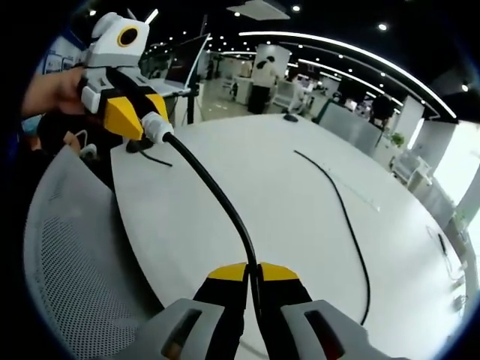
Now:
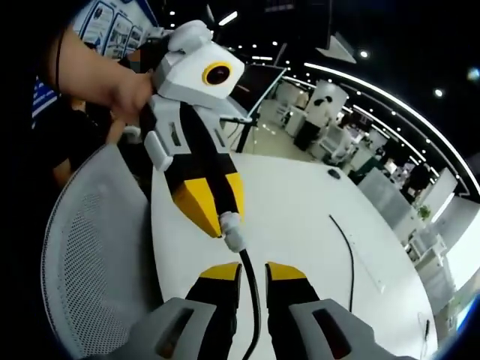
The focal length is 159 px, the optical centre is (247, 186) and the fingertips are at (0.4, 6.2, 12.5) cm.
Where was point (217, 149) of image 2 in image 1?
[138, 84]
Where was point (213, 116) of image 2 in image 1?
[133, 70]
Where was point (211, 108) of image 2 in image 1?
[131, 66]
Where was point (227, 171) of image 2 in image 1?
[147, 93]
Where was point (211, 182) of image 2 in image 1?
[131, 98]
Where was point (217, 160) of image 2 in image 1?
[137, 88]
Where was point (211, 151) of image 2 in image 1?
[132, 85]
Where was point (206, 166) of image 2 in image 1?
[127, 91]
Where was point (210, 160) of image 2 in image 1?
[130, 89]
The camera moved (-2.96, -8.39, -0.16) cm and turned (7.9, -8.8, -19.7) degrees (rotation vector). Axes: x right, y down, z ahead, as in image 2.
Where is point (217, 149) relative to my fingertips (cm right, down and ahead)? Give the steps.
Same point in image 1: (138, 84)
Lens distortion: too large to triangulate
Depth by eye ~ 14.1 cm
Right of the camera = (x - centre x) * depth / focal length = (217 - 247) * 14.1 / 159 = -2.7 cm
Down from the camera = (y - centre y) * depth / focal length = (149 - 186) * 14.1 / 159 = -3.3 cm
Offset = (right, down, depth) - fingertips = (-2.7, -3.3, 14.1) - (0.4, 6.2, 12.5) = (-3.1, -9.5, 1.6) cm
If I closed now, would that point be between the fingertips? no
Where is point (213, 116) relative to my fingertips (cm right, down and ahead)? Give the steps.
Same point in image 1: (133, 70)
Lens distortion: too large to triangulate
Depth by eye ~ 16.0 cm
Right of the camera ~ -3.7 cm
Down from the camera ~ -7.7 cm
Offset = (right, down, depth) - fingertips = (-3.7, -7.7, 16.0) - (0.4, 6.2, 12.5) = (-4.1, -13.9, 3.5) cm
If I closed now, would that point be between the fingertips? no
